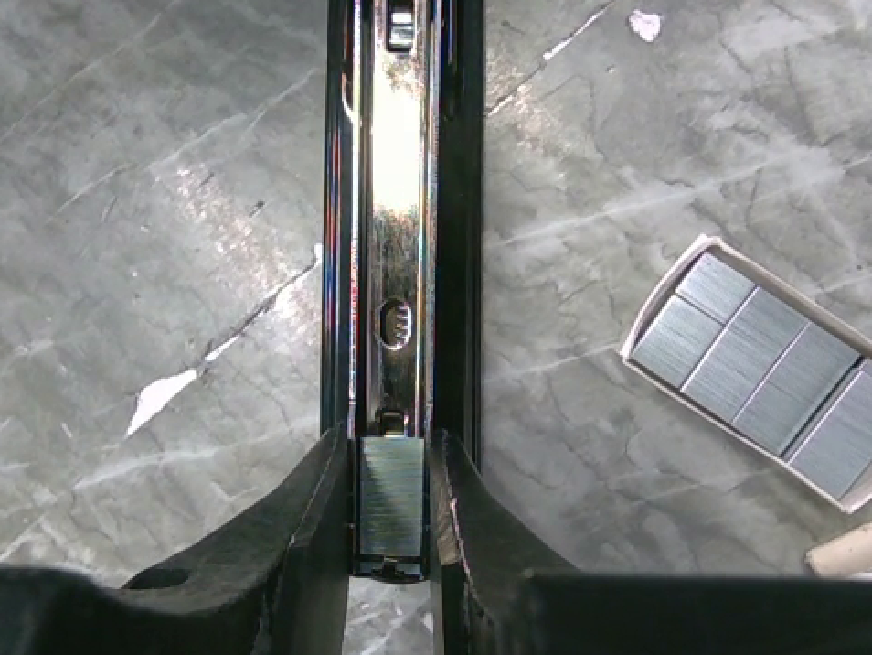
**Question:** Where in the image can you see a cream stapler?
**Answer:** no cream stapler visible

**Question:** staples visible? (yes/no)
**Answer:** yes

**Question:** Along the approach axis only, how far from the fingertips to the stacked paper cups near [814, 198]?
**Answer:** stacked paper cups not visible

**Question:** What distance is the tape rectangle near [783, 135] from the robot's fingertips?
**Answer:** not in this picture

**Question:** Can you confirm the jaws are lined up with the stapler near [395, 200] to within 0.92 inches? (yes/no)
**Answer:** no

